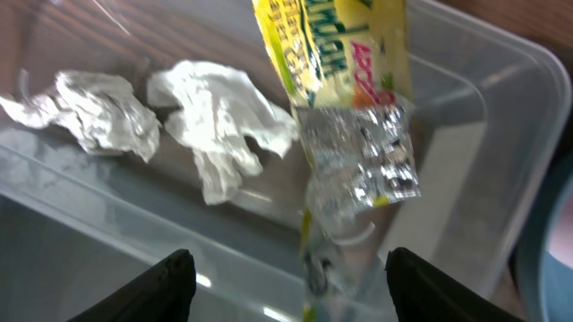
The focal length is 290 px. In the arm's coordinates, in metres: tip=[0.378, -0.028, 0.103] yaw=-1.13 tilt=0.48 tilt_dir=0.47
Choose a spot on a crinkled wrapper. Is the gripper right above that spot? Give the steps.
Crinkled wrapper: at (90, 104)
Going straight down, the gripper lands at: (289, 214)
Gap right in the picture ≈ -0.105 m
Gap up in the picture ≈ 0.064 m
Picture right, in the arm's axes = (cos(yaw), sin(yaw)) = (cos(-1.13), sin(-1.13)) = (0.427, -0.904)
Picture up, in the arm's axes = (-sin(yaw), cos(yaw)) = (0.904, 0.427)
Move = gap right · picture right + gap up · picture up = -0.105 · (0.427, -0.904) + 0.064 · (0.904, 0.427) = (0.013, 0.122) m
New position = tip + move = (0.378, -0.028) + (0.013, 0.122) = (0.391, 0.094) m
Length of the move = √(0.013² + 0.122²) = 0.123 m
Lined up (within 0.02 m)? 0.123 ≥ 0.02, so no
